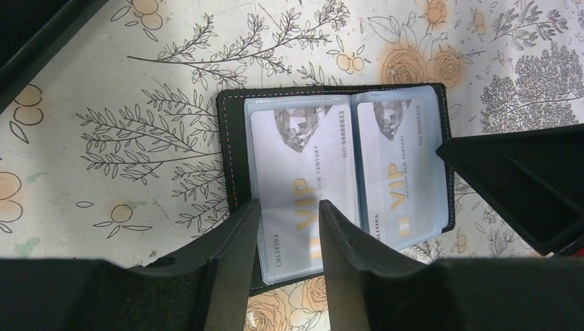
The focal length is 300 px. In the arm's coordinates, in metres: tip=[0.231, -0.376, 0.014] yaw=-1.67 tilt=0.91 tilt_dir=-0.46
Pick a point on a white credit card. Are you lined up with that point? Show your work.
White credit card: pixel (303, 152)
Spot straight below the gripper: (285, 204)
Error right in the image: about 0.009 m
Error up in the image: about 0.027 m
Image right, in the arm's axes = (cos(yaw), sin(yaw)) = (cos(-1.67), sin(-1.67)) = (-0.099, -0.995)
Image up, in the arm's axes = (-sin(yaw), cos(yaw)) = (0.995, -0.099)
Move = error right * image right + error up * image up = 0.009 * (-0.099, -0.995) + 0.027 * (0.995, -0.099) = (0.026, -0.012) m
New position = tip + move = (0.231, -0.376) + (0.026, -0.012) = (0.257, -0.388) m
Length of the move = sqrt(0.026^2 + (-0.012)^2) = 0.029 m
Lined up (within 0.02 m)? 0.029 >= 0.02, so no
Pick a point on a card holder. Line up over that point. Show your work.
Card holder: pixel (232, 98)
Spot straight below the gripper: (285, 204)
Error right in the image: about -0.026 m
Error up in the image: about 0.054 m
Image right, in the arm's axes = (cos(yaw), sin(yaw)) = (cos(-1.67), sin(-1.67)) = (-0.099, -0.995)
Image up, in the arm's axes = (-sin(yaw), cos(yaw)) = (0.995, -0.099)
Move = error right * image right + error up * image up = -0.026 * (-0.099, -0.995) + 0.054 * (0.995, -0.099) = (0.056, 0.021) m
New position = tip + move = (0.231, -0.376) + (0.056, 0.021) = (0.287, -0.355) m
Length of the move = sqrt(0.056^2 + 0.021^2) = 0.060 m
Already lined up (within 0.02 m)? 0.060 >= 0.02, so no
